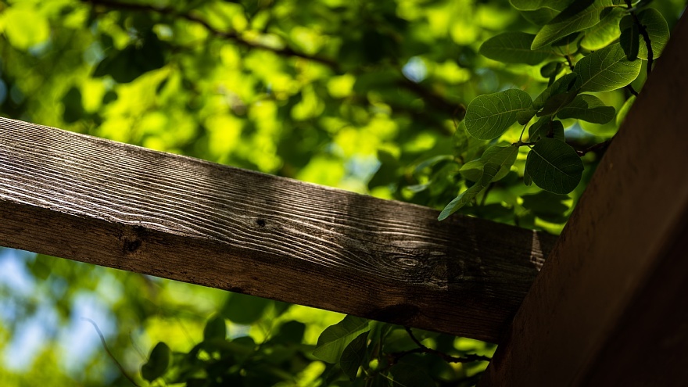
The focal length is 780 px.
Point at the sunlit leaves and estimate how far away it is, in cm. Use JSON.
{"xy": [495, 112], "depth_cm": 50.7}
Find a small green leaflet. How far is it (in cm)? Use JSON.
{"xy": [514, 48], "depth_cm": 59.6}
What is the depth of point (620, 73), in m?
0.49
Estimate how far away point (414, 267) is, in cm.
54.7
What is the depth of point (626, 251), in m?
0.42
